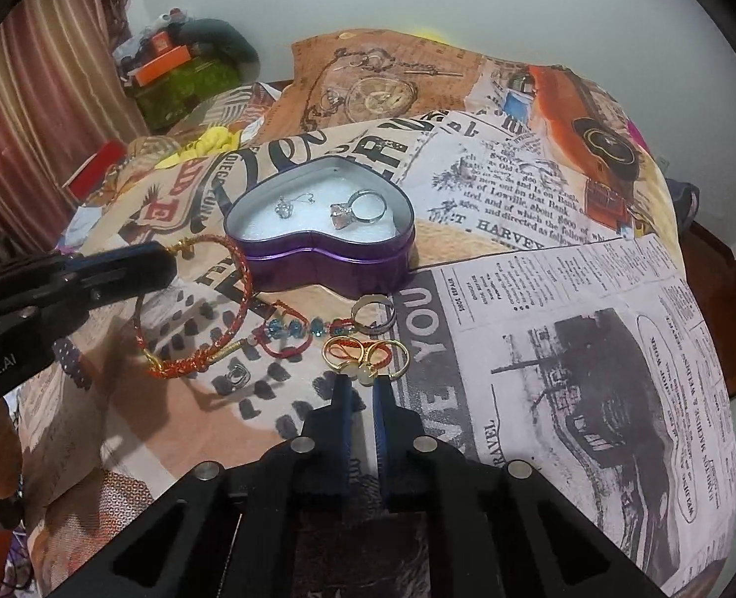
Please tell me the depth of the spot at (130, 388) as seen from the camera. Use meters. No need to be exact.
0.11 meters
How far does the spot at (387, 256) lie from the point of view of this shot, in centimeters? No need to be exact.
14 centimeters
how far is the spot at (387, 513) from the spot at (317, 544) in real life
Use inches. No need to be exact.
1 inch
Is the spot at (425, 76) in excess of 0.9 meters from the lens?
No
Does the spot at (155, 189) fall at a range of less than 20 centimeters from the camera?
No
